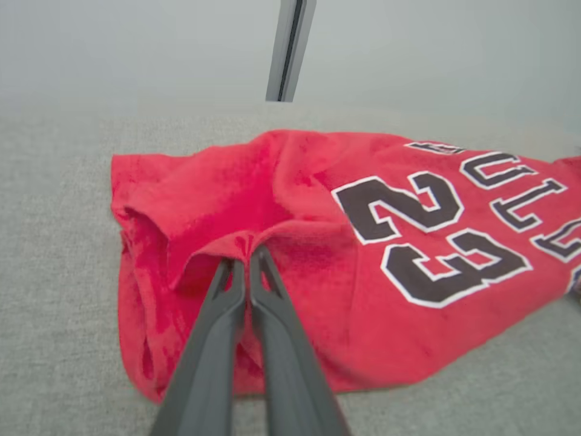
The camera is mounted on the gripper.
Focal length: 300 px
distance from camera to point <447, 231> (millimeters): 197
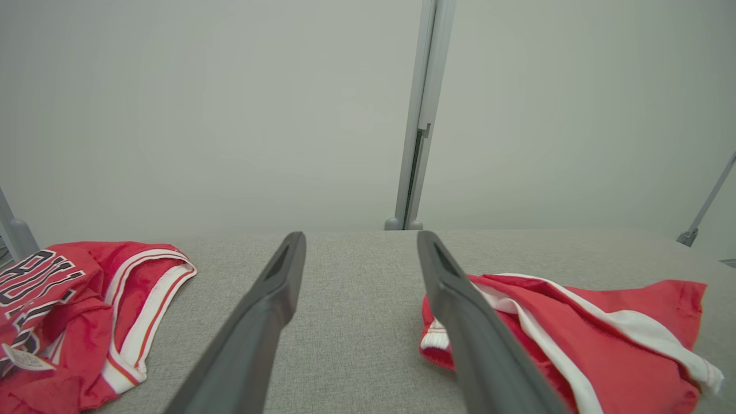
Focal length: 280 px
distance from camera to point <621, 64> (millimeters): 674
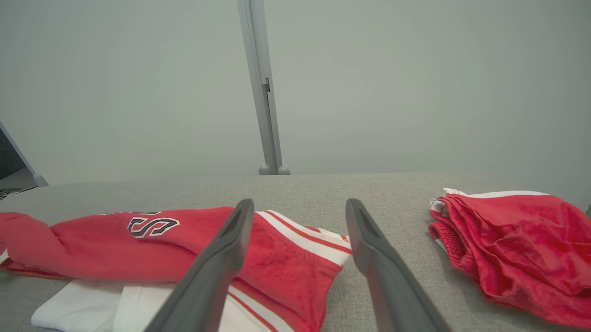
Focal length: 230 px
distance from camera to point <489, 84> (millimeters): 537
